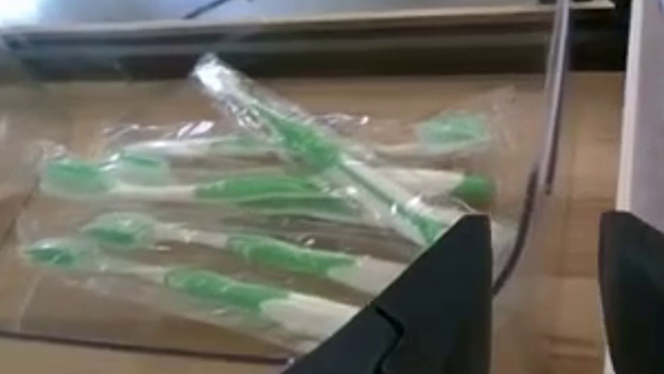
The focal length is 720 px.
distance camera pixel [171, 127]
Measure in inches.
14.1in
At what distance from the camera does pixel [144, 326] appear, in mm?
305mm
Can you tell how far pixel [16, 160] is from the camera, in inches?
15.3in
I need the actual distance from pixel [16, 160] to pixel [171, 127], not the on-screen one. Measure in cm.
8.4cm
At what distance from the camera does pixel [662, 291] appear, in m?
0.072m
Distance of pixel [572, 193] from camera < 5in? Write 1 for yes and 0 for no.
0
